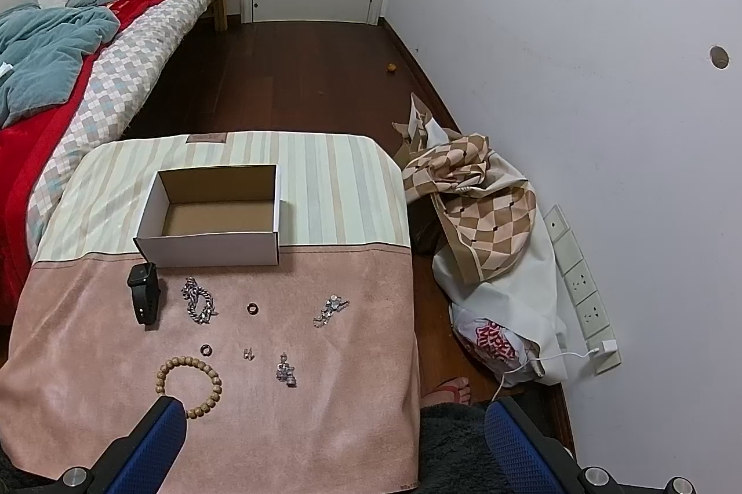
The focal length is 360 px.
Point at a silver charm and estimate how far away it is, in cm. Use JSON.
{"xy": [336, 304], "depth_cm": 44.5}
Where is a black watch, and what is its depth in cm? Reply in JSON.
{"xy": [142, 278], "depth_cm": 38.0}
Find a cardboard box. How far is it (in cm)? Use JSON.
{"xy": [217, 216], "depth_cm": 49.0}
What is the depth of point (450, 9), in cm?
110.3
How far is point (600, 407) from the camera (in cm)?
65.3
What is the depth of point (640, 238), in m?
0.534
